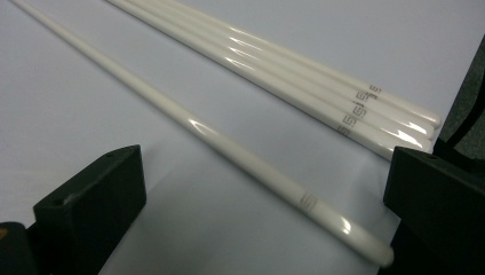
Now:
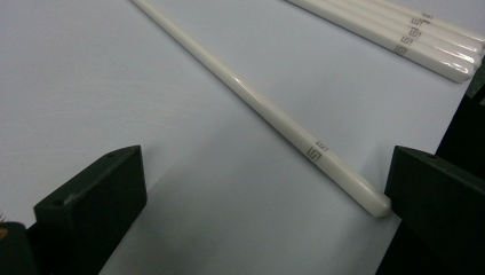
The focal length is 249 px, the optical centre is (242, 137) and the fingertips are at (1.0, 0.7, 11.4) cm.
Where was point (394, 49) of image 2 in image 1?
[337, 129]
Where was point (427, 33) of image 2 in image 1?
[373, 111]
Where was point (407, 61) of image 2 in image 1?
[352, 142]
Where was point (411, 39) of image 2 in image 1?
[354, 119]
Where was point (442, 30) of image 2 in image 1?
[389, 107]
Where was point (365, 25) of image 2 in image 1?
[305, 100]
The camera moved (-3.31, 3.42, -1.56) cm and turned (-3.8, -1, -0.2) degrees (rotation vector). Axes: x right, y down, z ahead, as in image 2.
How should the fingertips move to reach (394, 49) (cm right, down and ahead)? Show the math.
Same point in image 1: (337, 129)
Lens distortion: small
Corrected for the turn = (337, 129) rotated by (3.8, 1, 0.2) degrees = (342, 113)
Parallax in y = 113 - 49 = 64 px
Pixels from centre = 113 - 137 = -24 px
Depth = (focal length * move down - pixels from centre * move ahead) / parallax = (249 * 3.42 - (-24) * (-1.56)) / 64 = (851.58 - 37.44) / 64 = 814.14 / 64 = 12.7 cm
Right of the camera = (x - centre x) * depth / focal length = (394 - 242) * 12.7 / 249 = 7.8 cm
Down from the camera = (y - centre y) * depth / focal length = (49 - 137) * 12.7 / 249 = -4.5 cm
From the fingertips = (right, down, depth) - fingertips = (7.8, -4.5, 12.7) - (1.0, 0.7, 11.4) = (6.8, -5.2, 1.3) cm
Between the fingers? no
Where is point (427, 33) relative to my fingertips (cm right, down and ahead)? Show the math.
Same point in image 1: (373, 111)
Lens distortion: small
Corrected for the turn = (373, 111) rotated by (3.8, 1, 0.2) degrees = (380, 94)
Parallax in y = 94 - 33 = 61 px
Pixels from centre = 94 - 137 = -43 px
Depth = (focal length * move down - pixels from centre * move ahead) / parallax = (249 * 3.42 - (-43) * (-1.56)) / 61 = (851.58 - 67.08) / 61 = 784.5 / 61 = 12.9 cm
Right of the camera = (x - centre x) * depth / focal length = (427 - 242) * 12.9 / 249 = 9.6 cm
Down from the camera = (y - centre y) * depth / focal length = (33 - 137) * 12.9 / 249 = -5.4 cm
From the fingertips = (right, down, depth) - fingertips = (9.6, -5.4, 12.9) - (1.0, 0.7, 11.4) = (8.6, -6.1, 1.5) cm
Between the fingers? no
